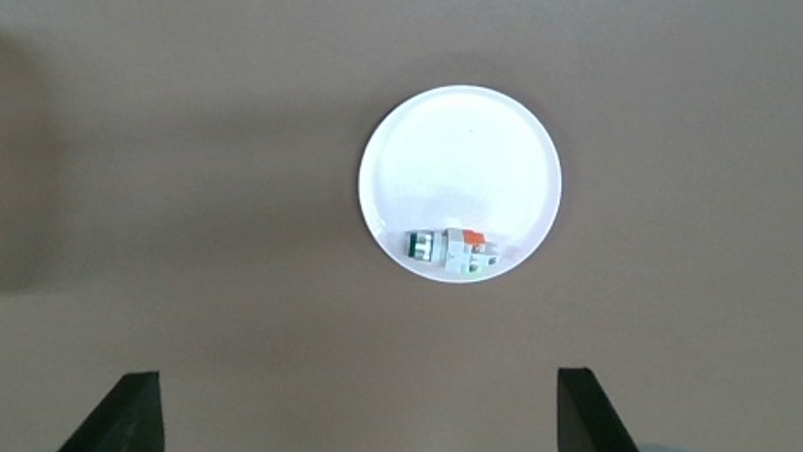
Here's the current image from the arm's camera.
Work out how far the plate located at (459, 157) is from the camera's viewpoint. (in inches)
24.6 in
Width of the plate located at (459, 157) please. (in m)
0.185 m
